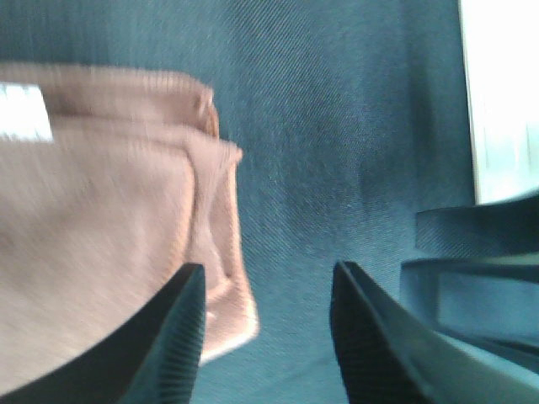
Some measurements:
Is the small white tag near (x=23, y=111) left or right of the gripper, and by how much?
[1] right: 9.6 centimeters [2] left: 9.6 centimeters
2
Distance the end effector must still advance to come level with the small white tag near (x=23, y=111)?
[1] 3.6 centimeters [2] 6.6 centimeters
2
